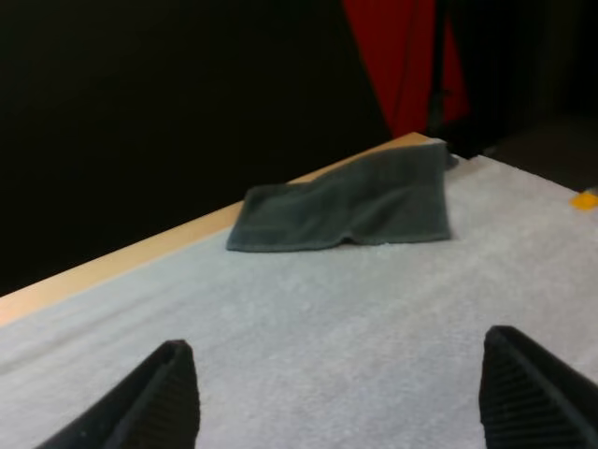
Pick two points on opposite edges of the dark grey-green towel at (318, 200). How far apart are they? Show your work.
True size ≈ 27.1 cm
Opposite edges: (243, 206), (443, 191)
Apparent size = √((443 - 243)² + (206 - 191)²) = 201 px
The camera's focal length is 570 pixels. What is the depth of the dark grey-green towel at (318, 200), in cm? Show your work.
Distance from the camera = focal length × true size / apparent size = 570 × 27.1 / 201 = 76.9 cm
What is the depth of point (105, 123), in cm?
97.2
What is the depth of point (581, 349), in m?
0.513
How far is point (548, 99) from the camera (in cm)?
114.4
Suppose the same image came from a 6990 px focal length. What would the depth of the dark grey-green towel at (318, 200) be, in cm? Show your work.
Distance from the camera = focal length × true size / apparent size = 6990 × 27.1 / 201 = 942.4 cm
